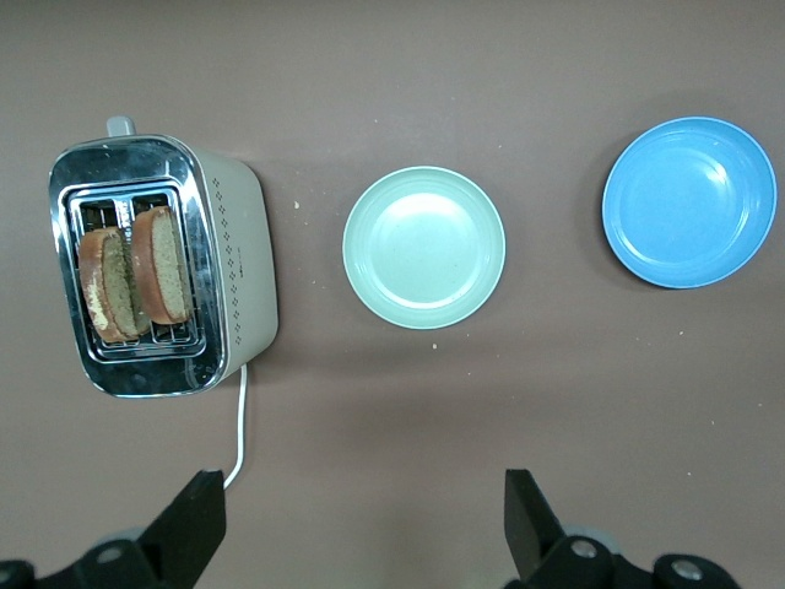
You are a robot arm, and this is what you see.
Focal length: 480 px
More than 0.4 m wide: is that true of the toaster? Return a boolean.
false
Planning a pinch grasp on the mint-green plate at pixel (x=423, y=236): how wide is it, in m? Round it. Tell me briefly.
I'd say 0.20 m.
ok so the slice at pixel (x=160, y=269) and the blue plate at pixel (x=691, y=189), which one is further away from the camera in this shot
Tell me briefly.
The blue plate.
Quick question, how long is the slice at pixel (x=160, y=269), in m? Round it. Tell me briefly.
I make the slice at pixel (x=160, y=269) about 0.10 m.
